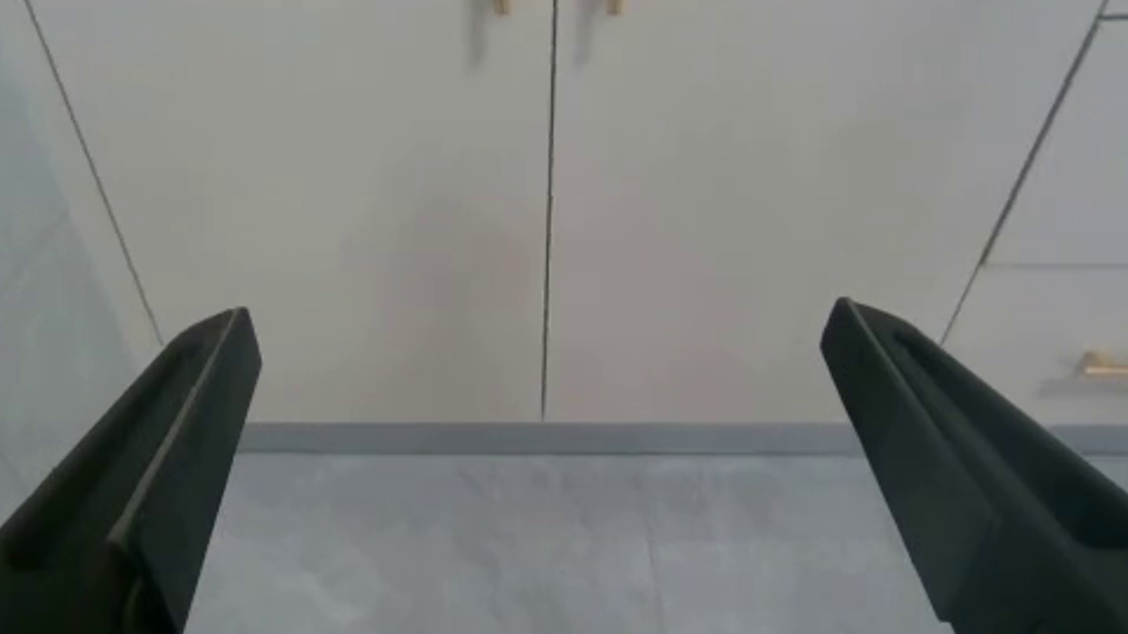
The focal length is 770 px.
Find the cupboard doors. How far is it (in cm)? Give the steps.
Position in the image: (326, 168)
Edges: (102, 176), (547, 176)
Apparent span = 547 - 102 = 445 px
Physical span ≈ 38.0 cm
Distance = focal length · physical span / apparent span = 770 · 38.0 / 445 = 65.8 cm
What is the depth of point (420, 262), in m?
0.714
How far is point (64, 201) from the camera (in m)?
0.662
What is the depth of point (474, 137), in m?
0.629
